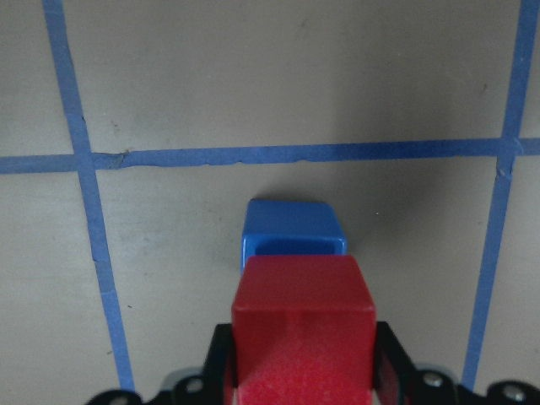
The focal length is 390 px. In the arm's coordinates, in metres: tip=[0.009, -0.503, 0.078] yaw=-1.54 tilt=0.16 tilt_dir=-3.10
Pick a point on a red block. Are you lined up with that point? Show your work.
Red block: at (305, 308)
Spot straight below the gripper: (300, 343)
Offset right in the image ≈ 0.001 m
Offset up in the image ≈ 0.025 m
Image right, in the arm's axes = (cos(yaw), sin(yaw)) = (cos(-1.54), sin(-1.54)) = (0.031, -1.000)
Image up, in the arm's axes = (-sin(yaw), cos(yaw)) = (1.000, 0.031)
Move = offset right × image right + offset up × image up = 0.001 × (0.031, -1.000) + 0.025 × (1.000, 0.031) = (0.025, 0.000) m
Target = tip + move = (0.009, -0.503) + (0.025, 0.000) = (0.034, -0.503) m
Distance to move = √(0.025² + 0.000²) = 0.025 m
Lined up (within 0.02 m)? 0.025 ≥ 0.02, so no
